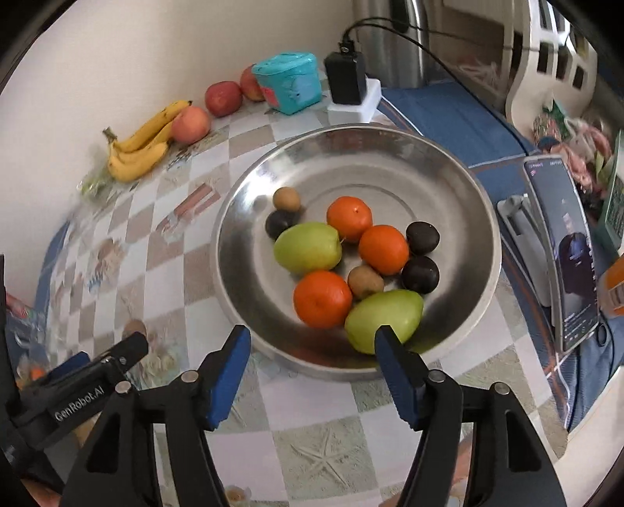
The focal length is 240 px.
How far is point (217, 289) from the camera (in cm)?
17.0
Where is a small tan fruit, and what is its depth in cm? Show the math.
Location: (365, 282)
Endpoints: (349, 287), (379, 275)
Apparent size = sqrt((379 - 349)^2 + (287 - 275)^2) = 32 px
Physical size: about 2.2 cm
Distance from the camera = focal length * physical size / apparent size = 240 * 2.2 / 32 = 16.5 cm
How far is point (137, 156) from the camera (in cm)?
34.6
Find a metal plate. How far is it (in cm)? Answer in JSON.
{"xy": [408, 180], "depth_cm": 20.7}
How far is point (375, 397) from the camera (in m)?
0.144
